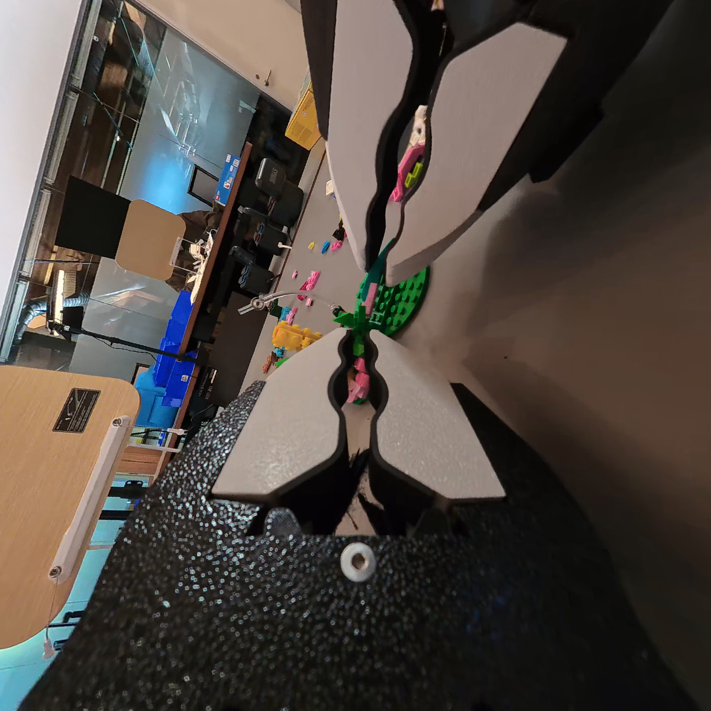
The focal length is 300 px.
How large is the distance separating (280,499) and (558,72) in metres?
0.120

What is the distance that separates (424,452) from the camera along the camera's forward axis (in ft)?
0.240

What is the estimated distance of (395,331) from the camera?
18.5cm

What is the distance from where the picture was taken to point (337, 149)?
0.360 feet

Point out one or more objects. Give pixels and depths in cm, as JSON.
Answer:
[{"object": "round green plate", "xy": [404, 300], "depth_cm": 18.1}]

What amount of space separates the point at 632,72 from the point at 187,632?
0.200m

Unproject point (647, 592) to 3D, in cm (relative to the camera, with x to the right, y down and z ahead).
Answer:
(6.9, 5.6, 7.0)

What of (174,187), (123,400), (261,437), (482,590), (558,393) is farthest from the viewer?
(174,187)

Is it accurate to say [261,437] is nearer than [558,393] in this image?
Yes

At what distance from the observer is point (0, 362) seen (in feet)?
9.807

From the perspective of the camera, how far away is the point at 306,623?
43mm

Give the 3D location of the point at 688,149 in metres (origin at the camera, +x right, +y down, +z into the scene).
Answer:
(0.098, -0.060, 0.088)

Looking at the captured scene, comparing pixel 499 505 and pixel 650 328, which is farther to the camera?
pixel 650 328

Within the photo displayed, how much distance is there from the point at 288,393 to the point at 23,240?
14.051ft

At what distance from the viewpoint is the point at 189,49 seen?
3.026 m

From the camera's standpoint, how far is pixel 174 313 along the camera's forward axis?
1.811 m

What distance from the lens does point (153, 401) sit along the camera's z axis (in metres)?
1.950

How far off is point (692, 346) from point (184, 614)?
0.122 meters
